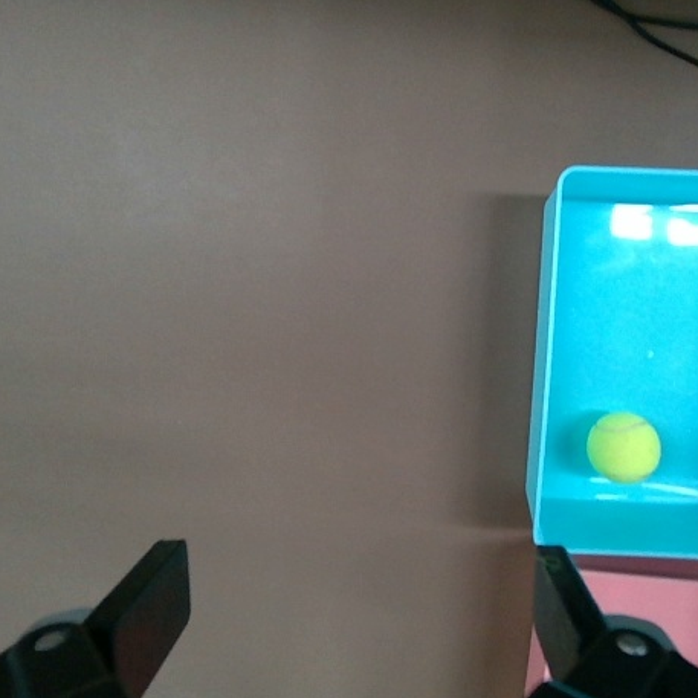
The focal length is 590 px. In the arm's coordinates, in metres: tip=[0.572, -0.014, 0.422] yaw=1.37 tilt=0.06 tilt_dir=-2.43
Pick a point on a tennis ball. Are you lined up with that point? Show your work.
Tennis ball: at (623, 446)
Spot straight below the gripper: (410, 369)
Offset right in the picture ≈ 0.194 m
Offset up in the picture ≈ -0.066 m
Picture right, in the arm's axes = (cos(yaw), sin(yaw)) = (cos(1.37), sin(1.37)) = (0.199, 0.980)
Picture up, in the arm's axes = (-sin(yaw), cos(yaw)) = (-0.980, 0.199)
Move = offset right · picture right + offset up · picture up = 0.194 · (0.199, 0.980) + (-0.066) · (-0.980, 0.199) = (0.103, 0.177) m
Target = tip + move = (0.572, -0.014) + (0.103, 0.177) = (0.675, 0.163) m
Length of the move = √(0.103² + 0.177²) = 0.205 m
Lined up (within 0.02 m)? 0.205 ≥ 0.02, so no
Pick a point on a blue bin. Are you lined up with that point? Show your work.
Blue bin: at (542, 356)
Spot straight below the gripper: (410, 369)
Offset right in the picture ≈ 0.117 m
Offset up in the picture ≈ 0.019 m
Picture right, in the arm's axes = (cos(yaw), sin(yaw)) = (cos(1.37), sin(1.37)) = (0.199, 0.980)
Picture up, in the arm's axes = (-sin(yaw), cos(yaw)) = (-0.980, 0.199)
Move = offset right · picture right + offset up · picture up = 0.117 · (0.199, 0.980) + 0.019 · (-0.980, 0.199) = (0.005, 0.118) m
Target = tip + move = (0.572, -0.014) + (0.005, 0.118) = (0.577, 0.104) m
Length of the move = √(0.005² + 0.118²) = 0.118 m
Lined up (within 0.02 m)? 0.118 ≥ 0.02, so no
